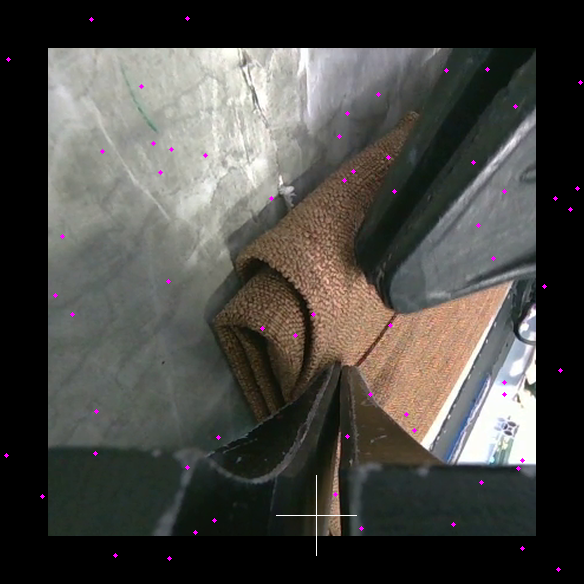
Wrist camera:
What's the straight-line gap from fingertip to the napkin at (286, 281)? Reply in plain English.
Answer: 5.5 centimetres away.
